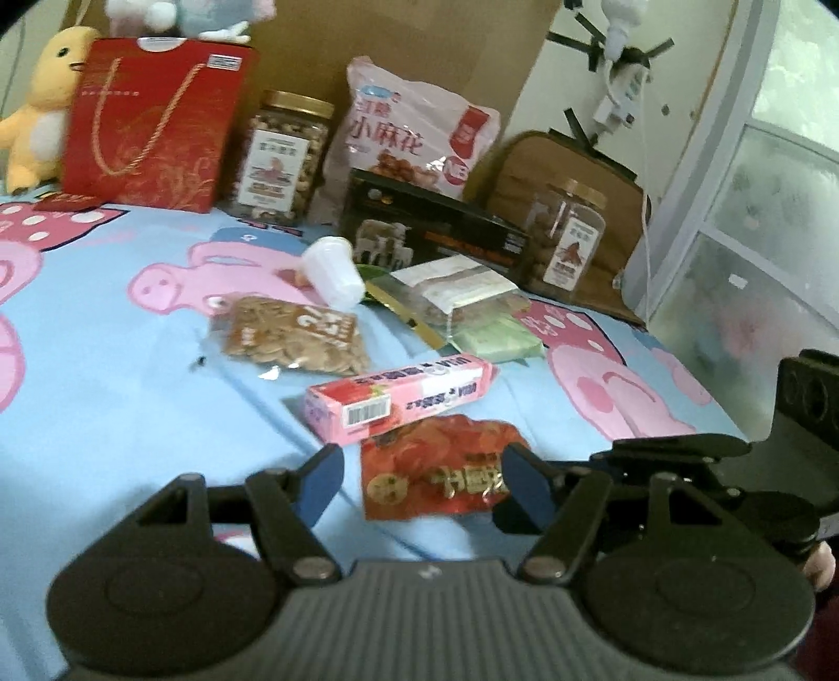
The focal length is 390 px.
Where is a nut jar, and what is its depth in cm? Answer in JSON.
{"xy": [287, 135], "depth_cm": 35.6}
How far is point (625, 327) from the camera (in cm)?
59.8
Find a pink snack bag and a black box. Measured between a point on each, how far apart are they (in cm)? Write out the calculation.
Pink snack bag: at (347, 410), depth: about 17.0 cm
Black box: at (397, 226), depth: about 35.7 cm
Difference across the image: about 15.0 cm
Depth difference = 35.7 - 17.0 = 18.7 cm
Distance = sqrt(difference across the image^2 + depth difference^2) = sqrt(15.0^2 + 18.7^2) = 24.0 cm
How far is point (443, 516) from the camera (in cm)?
16.8
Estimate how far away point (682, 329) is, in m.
0.673
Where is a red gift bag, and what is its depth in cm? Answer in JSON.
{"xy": [156, 102], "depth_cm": 26.4}
